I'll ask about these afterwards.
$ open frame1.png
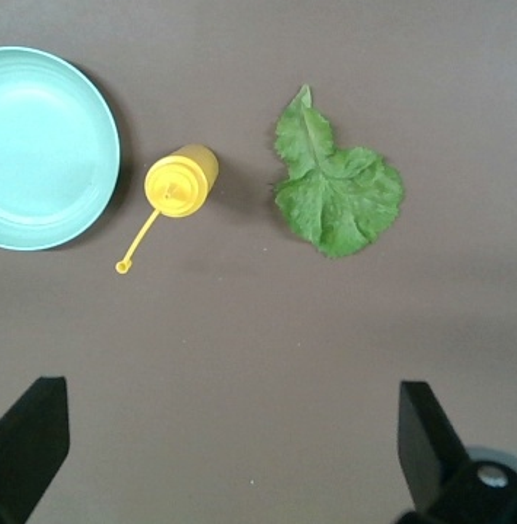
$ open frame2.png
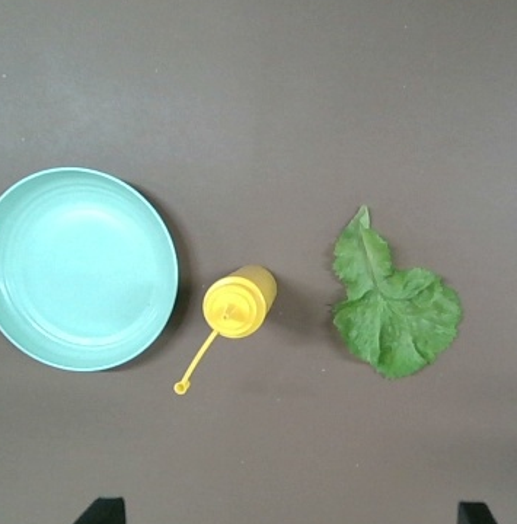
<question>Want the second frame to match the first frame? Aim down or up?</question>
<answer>down</answer>
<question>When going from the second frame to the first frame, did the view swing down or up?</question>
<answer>down</answer>
